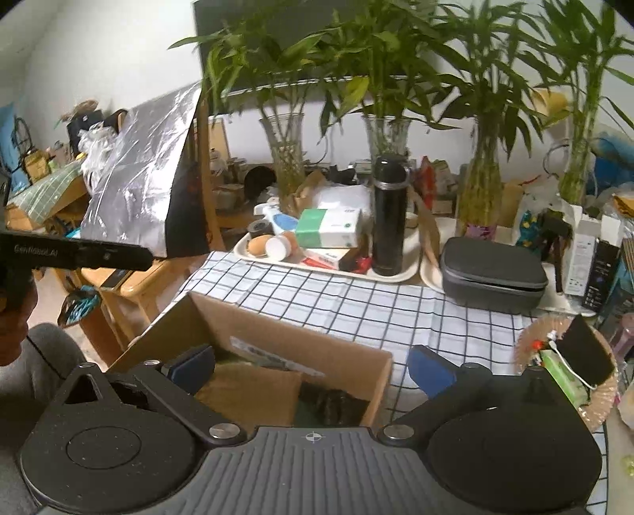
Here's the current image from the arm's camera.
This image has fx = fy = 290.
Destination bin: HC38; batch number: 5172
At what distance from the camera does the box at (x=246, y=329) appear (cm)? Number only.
33.2
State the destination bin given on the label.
HC38
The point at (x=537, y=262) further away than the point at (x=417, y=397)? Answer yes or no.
Yes
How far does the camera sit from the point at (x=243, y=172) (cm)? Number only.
123.7
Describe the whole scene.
A cluttered table with a white and black checked cloth holds leafy green stalks in vases, a tray of small items, a black bottle, a dark case and an open brown box. Part of a dark gripper fills the bottom of the view, and a person's hand holds a black device at the left. Behind the table are wooden furniture, assorted household clutter and a pale wall.
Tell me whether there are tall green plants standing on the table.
Yes, there are.
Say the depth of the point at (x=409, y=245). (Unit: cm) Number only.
66.7
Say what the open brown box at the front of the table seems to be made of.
Cardboard
